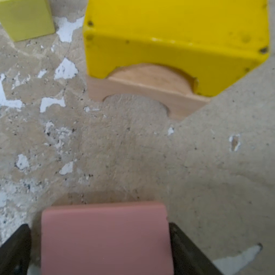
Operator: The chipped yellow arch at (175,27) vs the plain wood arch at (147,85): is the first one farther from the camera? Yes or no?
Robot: no
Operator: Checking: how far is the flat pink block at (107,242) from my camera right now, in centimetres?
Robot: 8.5 cm
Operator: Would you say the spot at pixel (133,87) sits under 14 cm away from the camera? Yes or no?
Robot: yes
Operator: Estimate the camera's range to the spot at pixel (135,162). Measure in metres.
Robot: 0.110 m
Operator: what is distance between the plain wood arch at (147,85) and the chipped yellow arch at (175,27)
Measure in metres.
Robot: 0.030 m
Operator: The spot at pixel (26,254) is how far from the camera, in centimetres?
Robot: 8.3 cm
